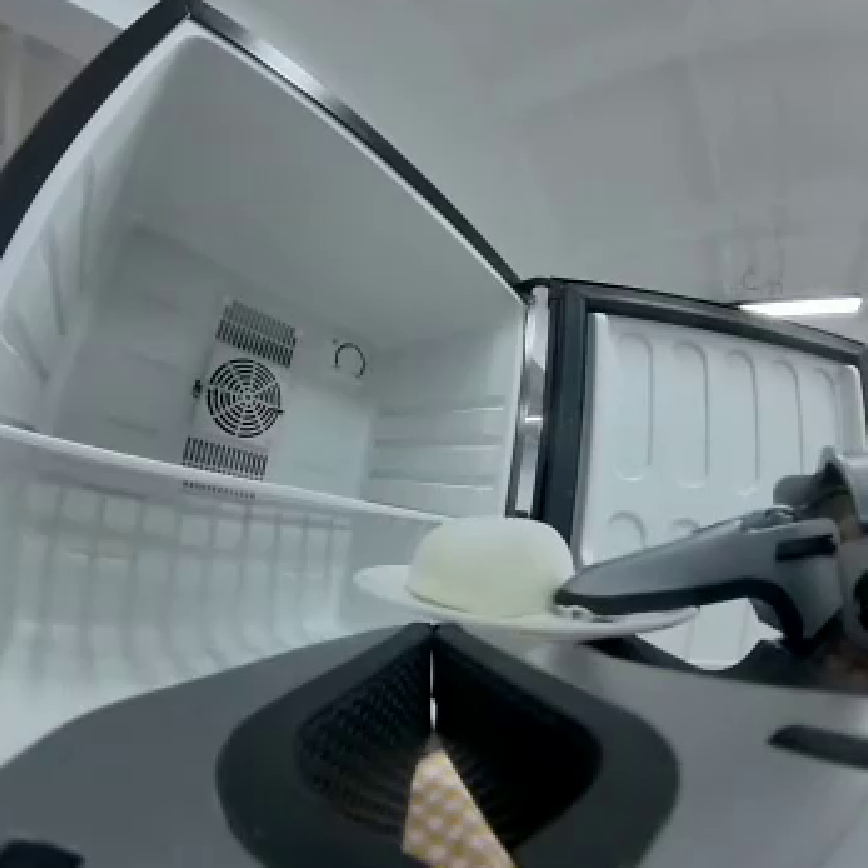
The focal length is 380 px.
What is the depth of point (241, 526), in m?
0.366
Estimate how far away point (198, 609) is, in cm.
32.5
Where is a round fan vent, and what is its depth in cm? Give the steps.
Location: (243, 388)
Opposite edges: (243, 358), (243, 439)
Size in pixels = 439 - 358 = 81 px
True size: about 8.1 cm
Depth = focal length * true size / size in pixels = 380 * 8.1 / 81 = 38.0 cm
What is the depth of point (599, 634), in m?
0.111
